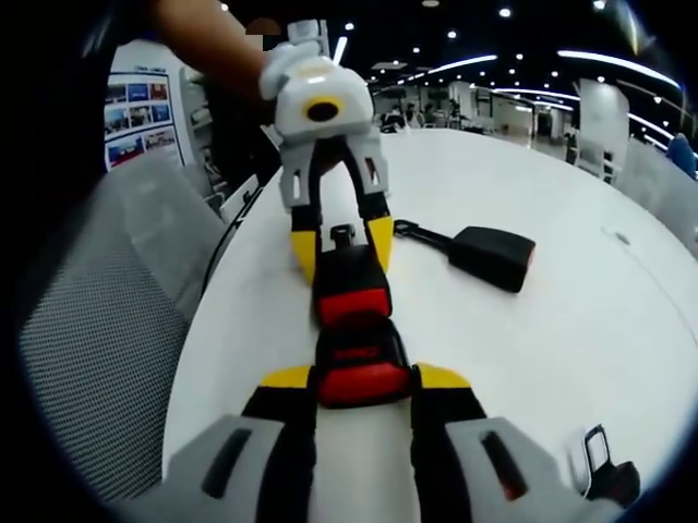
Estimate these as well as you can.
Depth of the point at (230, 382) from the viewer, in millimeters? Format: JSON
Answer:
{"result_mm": 125}
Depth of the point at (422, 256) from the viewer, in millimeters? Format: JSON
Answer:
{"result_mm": 210}
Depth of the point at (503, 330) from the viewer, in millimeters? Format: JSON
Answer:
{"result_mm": 133}
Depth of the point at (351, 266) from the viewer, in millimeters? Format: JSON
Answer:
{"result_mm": 165}
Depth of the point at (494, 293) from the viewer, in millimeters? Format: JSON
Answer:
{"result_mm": 160}
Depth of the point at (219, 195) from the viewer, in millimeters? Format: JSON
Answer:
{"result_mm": 1394}
